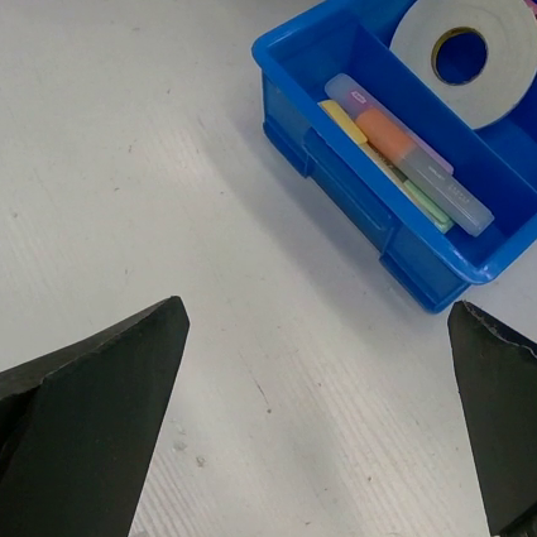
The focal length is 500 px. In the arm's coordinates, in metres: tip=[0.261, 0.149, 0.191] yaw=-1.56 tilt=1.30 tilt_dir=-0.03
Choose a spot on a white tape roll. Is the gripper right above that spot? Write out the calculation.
White tape roll: pixel (482, 6)
Where the gripper would land: (287, 394)
Gap right in the picture ≈ 0.121 m
Gap up in the picture ≈ 0.258 m
Picture right, in the arm's axes = (cos(yaw), sin(yaw)) = (cos(-1.56), sin(-1.56)) = (0.011, -1.000)
Picture up, in the arm's axes = (-sin(yaw), cos(yaw)) = (1.000, 0.011)
Move = gap right * picture right + gap up * picture up = 0.121 * (0.011, -1.000) + 0.258 * (1.000, 0.011) = (0.259, -0.118) m
Target = tip + move = (0.261, 0.149) + (0.259, -0.118) = (0.520, 0.031) m
Distance to move = sqrt(0.259^2 + (-0.118)^2) = 0.285 m
Lined up (within 0.02 m)? 0.285 >= 0.02, so no
